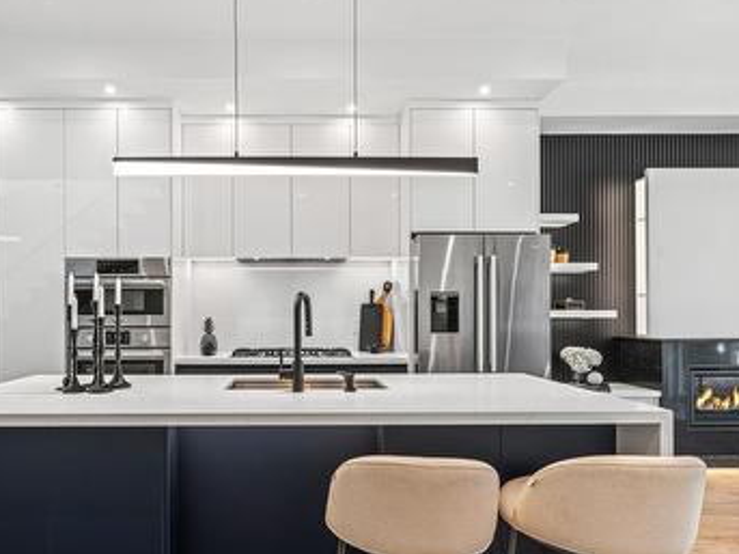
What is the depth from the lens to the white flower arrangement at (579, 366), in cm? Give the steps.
Edge pixels: (559, 357), (603, 357)
Real span parallel to the image plane ≈ 33.4 cm
Span in the image = 603 - 559 = 44 px
Focal length ≈ 620 px
Distance = focal length × real span / span in the image = 620 × 33.4 / 44 = 470.6 cm
